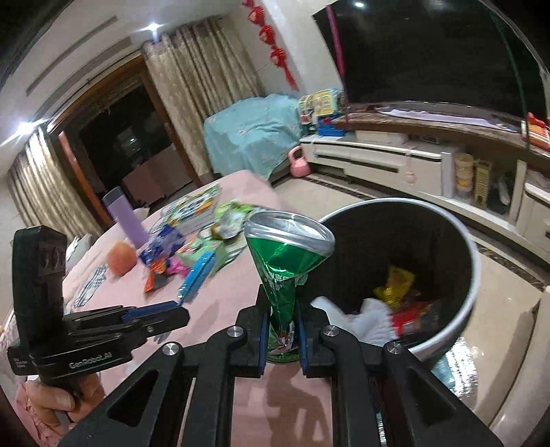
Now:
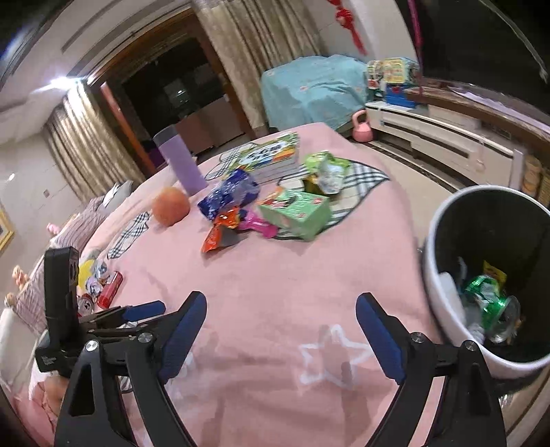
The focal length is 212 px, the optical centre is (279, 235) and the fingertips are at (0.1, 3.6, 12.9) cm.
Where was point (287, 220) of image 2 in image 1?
[194, 263]
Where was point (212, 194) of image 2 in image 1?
[148, 247]
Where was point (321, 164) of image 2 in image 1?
[225, 214]
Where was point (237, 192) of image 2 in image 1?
[165, 244]
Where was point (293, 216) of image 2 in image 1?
[198, 260]
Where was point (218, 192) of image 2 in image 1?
[152, 245]
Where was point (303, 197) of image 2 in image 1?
[207, 243]
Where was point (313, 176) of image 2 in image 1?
[216, 225]
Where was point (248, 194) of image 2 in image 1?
[174, 244]
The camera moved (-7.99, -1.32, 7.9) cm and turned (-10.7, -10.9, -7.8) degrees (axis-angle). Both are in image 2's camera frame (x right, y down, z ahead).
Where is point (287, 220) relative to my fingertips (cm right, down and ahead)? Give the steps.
Same point in image 1: (194, 263)
Lens distortion: too large to triangulate
Depth: about 24.7 cm
Right of the camera = (x - centre x) * depth / focal length = (287 - 279) * 24.7 / 212 = 0.9 cm
Down from the camera = (y - centre y) * depth / focal length = (220 - 235) * 24.7 / 212 = -1.7 cm
From the fingertips = (right, down, depth) - fingertips = (0.9, -1.7, 24.7) - (0.1, 3.6, 12.9) = (0.8, -5.3, 11.8) cm
Would the fingertips close on that exact spot? no
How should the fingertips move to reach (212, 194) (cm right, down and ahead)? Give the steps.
Same point in image 1: (148, 247)
Lens distortion: too large to triangulate
Depth: about 34.0 cm
Right of the camera: about -11.3 cm
Down from the camera: about -7.0 cm
From the fingertips = (right, down, depth) - fingertips = (-11.3, -7.0, 34.0) - (0.1, 3.6, 12.9) = (-11.4, -10.6, 21.1) cm
Would the fingertips close on that exact spot? no
